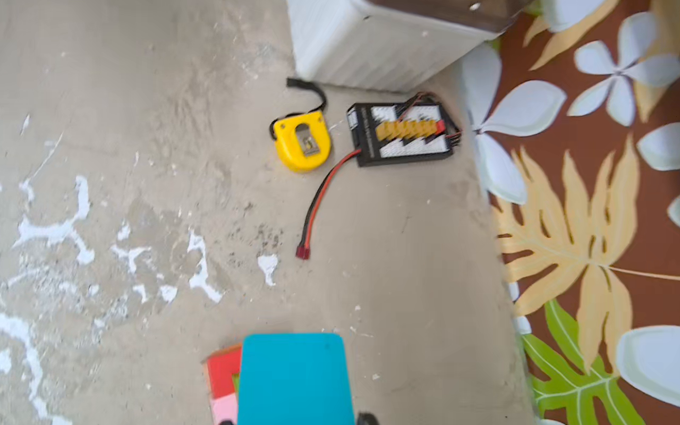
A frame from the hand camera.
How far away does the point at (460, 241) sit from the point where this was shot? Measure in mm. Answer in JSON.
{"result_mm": 492}
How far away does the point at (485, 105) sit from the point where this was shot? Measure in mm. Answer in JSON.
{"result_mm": 563}
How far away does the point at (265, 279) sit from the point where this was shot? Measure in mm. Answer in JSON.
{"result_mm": 349}
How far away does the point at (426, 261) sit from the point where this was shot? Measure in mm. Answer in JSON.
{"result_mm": 457}
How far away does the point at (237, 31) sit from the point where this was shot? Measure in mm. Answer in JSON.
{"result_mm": 389}
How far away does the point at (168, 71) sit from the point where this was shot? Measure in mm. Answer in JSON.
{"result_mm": 341}
